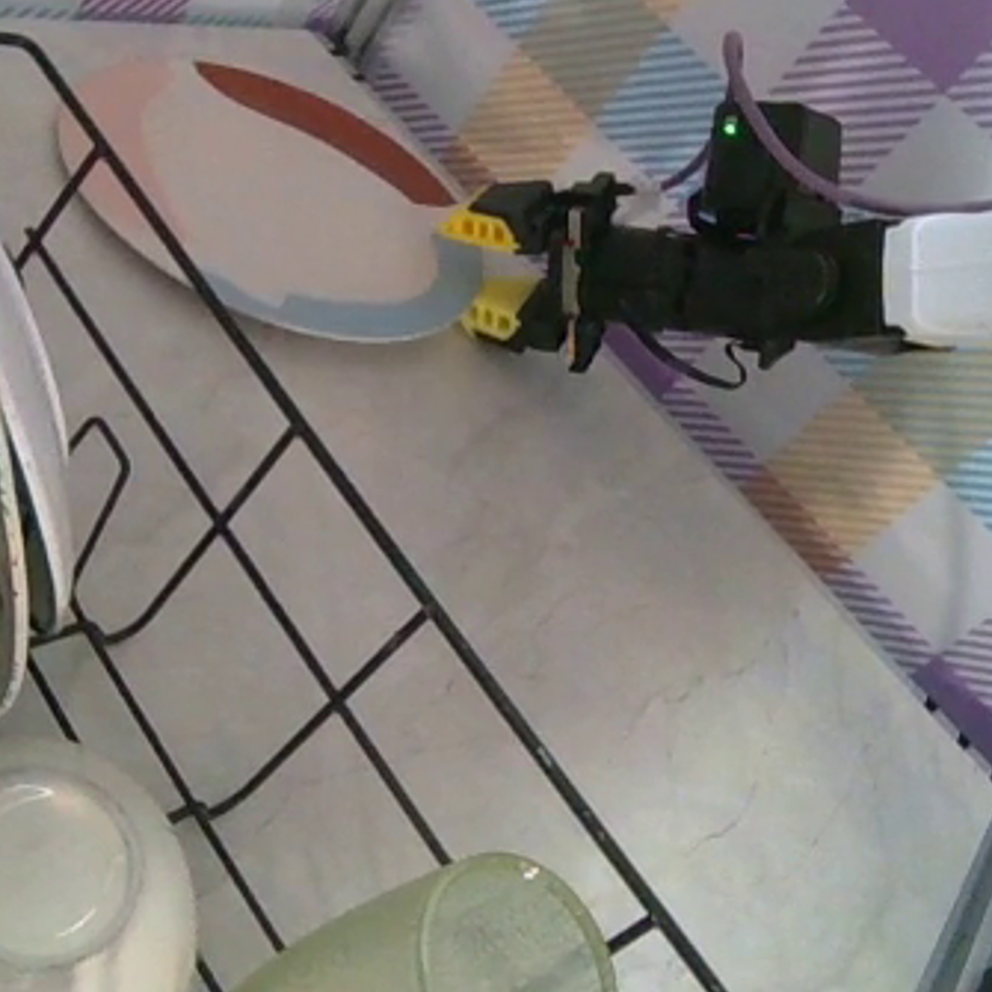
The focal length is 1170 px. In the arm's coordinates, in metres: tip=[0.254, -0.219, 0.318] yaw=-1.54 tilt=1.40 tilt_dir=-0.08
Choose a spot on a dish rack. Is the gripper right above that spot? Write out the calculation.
Dish rack: at (510, 715)
Going straight down, the gripper lands: below the picture
Error right in the picture ≈ 0.109 m
Error up in the picture ≈ 0.175 m
Picture right, in the arm's axes = (cos(yaw), sin(yaw)) = (cos(-1.54), sin(-1.54)) = (0.031, -1.000)
Picture up, in the arm's axes = (-sin(yaw), cos(yaw)) = (1.000, 0.031)
Move = error right * picture right + error up * picture up = 0.109 * (0.031, -1.000) + 0.175 * (1.000, 0.031) = (0.178, -0.104) m
Goal = tip + move = (0.254, -0.219) + (0.178, -0.104) = (0.432, -0.323) m
Distance to move = sqrt(0.178^2 + (-0.104)^2) = 0.206 m
Lined up (within 0.02 m)? 0.206 >= 0.02, so no
